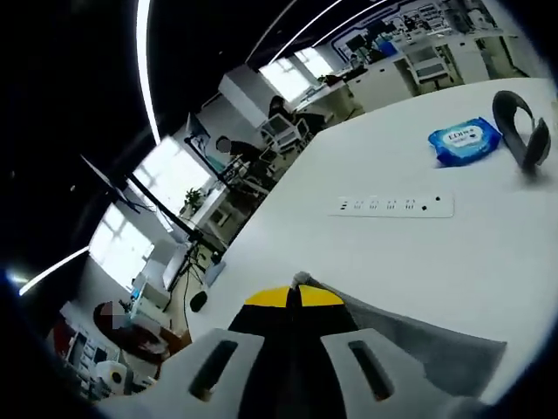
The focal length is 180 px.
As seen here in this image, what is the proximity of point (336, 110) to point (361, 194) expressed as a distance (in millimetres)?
3242

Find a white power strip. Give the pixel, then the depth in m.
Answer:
(397, 205), 0.318 m

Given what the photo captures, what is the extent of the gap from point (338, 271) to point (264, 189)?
2178mm

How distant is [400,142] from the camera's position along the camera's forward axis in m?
0.435

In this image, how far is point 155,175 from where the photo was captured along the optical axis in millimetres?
3481

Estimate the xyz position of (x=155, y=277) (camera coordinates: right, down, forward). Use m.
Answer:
(-3.130, 1.735, 3.215)

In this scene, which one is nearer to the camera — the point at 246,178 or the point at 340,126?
the point at 340,126

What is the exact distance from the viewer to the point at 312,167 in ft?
2.422

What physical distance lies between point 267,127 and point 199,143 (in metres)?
1.325

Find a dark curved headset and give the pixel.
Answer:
(521, 130)

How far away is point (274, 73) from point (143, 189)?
5.379 metres

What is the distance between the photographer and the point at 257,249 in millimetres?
575

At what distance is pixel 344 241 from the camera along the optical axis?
35.7cm

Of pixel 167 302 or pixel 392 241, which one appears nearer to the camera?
pixel 392 241

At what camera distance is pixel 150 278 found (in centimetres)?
308.7

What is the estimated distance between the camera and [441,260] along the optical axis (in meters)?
0.186

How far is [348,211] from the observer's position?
410mm

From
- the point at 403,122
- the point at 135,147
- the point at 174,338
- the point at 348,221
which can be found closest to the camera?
the point at 348,221

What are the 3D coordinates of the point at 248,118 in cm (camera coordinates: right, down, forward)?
(-100.5, -212.2, 418.8)
